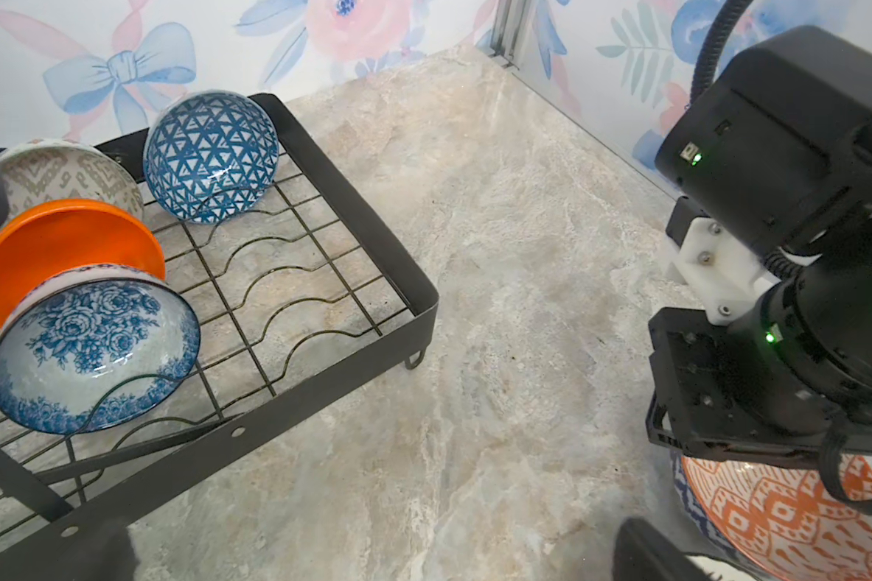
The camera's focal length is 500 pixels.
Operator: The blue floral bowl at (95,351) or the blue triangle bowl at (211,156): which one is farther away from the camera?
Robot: the blue triangle bowl
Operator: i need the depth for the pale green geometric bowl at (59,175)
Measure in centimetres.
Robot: 35.4 centimetres
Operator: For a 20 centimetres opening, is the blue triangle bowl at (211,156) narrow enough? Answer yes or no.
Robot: yes
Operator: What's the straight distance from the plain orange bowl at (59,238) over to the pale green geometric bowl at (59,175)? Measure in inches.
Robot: 2.0 inches
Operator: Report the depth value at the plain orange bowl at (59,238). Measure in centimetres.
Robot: 33.1 centimetres
